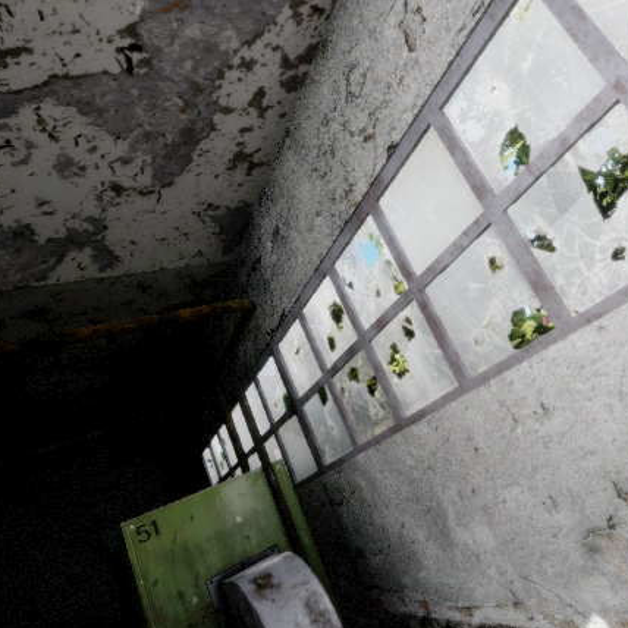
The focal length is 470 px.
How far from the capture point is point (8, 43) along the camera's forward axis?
4490 mm

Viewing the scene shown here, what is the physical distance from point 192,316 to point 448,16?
3641 millimetres

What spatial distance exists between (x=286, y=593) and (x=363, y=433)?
64.8 feet

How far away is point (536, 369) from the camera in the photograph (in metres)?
3.78

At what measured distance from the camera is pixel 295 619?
14.5ft

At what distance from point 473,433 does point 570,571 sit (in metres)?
1.41

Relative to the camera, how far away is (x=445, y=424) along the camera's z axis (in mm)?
4902

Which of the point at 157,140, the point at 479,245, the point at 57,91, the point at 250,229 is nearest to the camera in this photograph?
the point at 57,91

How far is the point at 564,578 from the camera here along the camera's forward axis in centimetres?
392

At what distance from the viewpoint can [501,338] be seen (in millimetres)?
20056

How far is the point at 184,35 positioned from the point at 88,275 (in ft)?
14.3

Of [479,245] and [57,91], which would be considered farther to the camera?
[479,245]

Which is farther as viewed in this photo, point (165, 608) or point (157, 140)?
point (157, 140)

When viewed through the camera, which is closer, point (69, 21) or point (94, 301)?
point (69, 21)

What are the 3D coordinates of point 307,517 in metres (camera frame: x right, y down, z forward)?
(-0.08, 3.72, 8.63)

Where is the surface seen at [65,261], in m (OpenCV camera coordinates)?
(-3.64, -0.77, 7.47)

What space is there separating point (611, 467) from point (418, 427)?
7.29 ft

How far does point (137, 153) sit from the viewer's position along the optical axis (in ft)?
20.0

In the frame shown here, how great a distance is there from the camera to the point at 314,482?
26.4ft

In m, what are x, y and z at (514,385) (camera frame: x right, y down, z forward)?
(1.80, 0.64, 4.01)

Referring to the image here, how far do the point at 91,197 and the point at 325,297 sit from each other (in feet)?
27.7

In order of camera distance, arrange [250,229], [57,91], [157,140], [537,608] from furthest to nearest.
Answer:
[250,229] → [157,140] → [57,91] → [537,608]

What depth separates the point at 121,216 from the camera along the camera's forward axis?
7.01 meters
